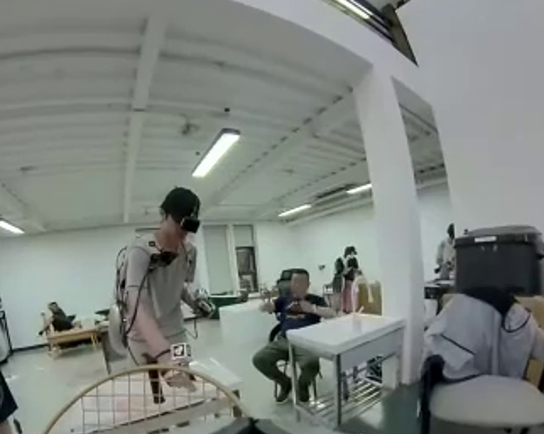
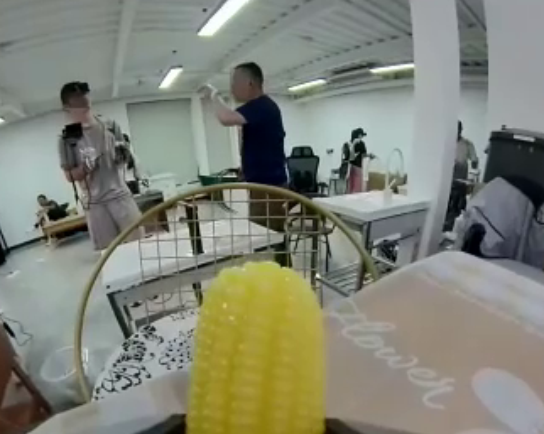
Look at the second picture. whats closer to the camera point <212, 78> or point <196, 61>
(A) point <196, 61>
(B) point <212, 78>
(A)
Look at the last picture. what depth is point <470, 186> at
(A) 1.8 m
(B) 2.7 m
(B)
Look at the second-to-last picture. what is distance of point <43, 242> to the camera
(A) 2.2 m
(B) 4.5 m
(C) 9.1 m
(B)
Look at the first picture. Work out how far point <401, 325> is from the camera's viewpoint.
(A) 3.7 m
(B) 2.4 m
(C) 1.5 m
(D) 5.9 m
(C)
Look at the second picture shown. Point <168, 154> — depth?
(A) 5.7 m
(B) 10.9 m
(A)
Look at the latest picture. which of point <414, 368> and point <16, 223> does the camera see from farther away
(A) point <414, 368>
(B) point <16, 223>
(B)
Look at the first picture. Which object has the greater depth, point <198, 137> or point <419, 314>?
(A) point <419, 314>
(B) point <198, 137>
(B)
